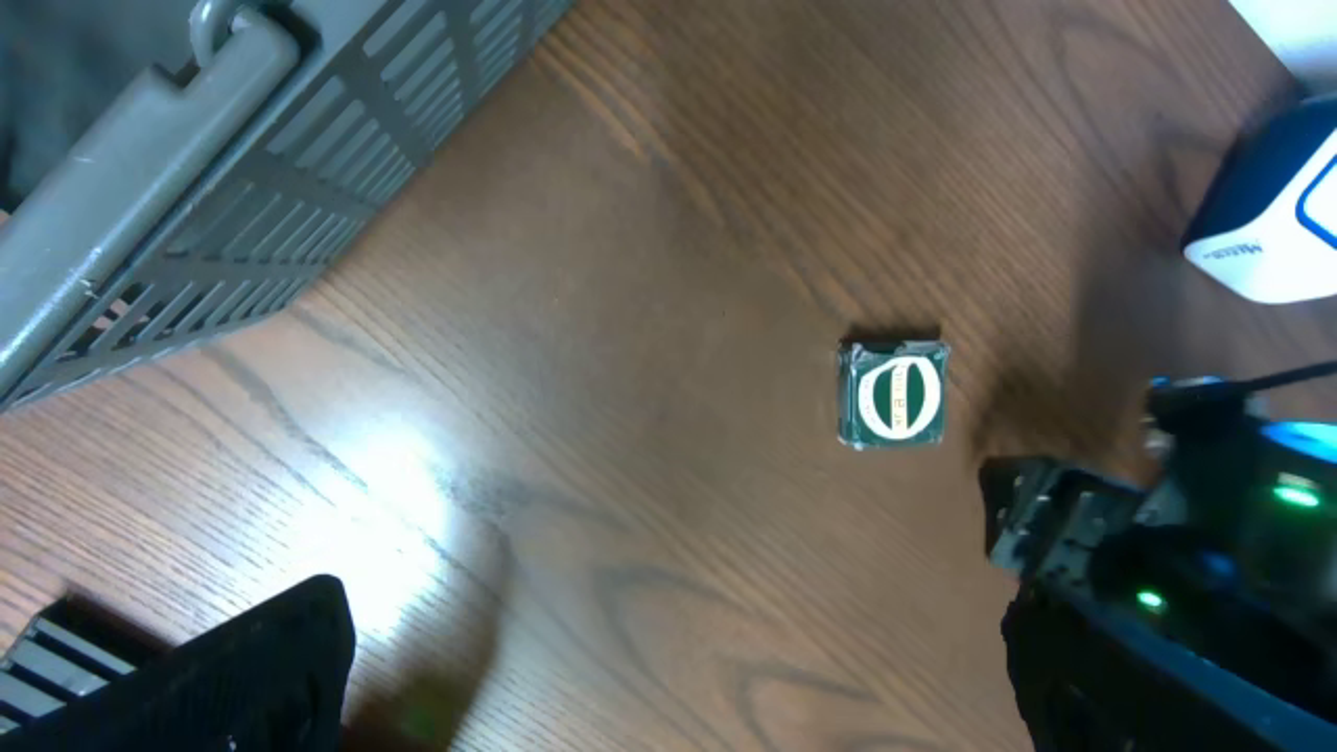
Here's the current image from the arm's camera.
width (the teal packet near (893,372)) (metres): 0.06
